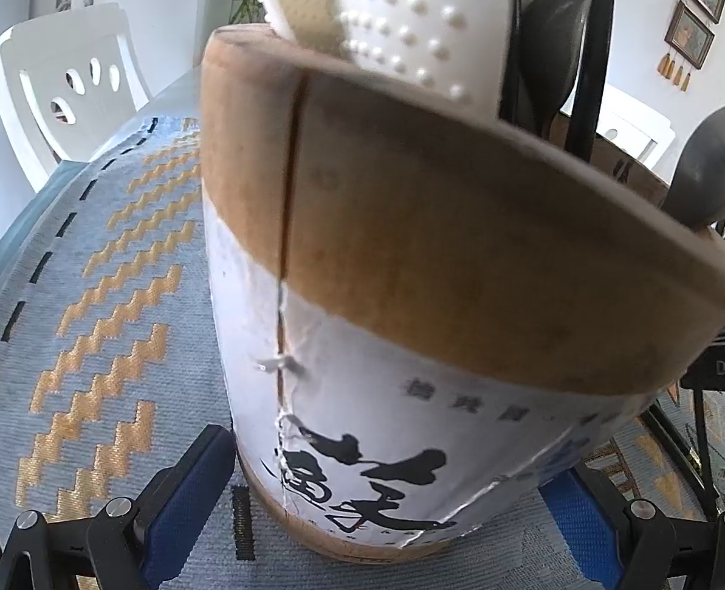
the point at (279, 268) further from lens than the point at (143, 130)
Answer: no
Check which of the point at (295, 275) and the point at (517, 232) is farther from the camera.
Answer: The point at (295, 275) is the more distant one.
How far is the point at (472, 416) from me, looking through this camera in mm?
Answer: Roughly 110 millimetres from the viewpoint.
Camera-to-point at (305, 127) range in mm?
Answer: Roughly 76 millimetres.
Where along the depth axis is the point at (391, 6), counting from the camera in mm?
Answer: It's about 91 millimetres away.
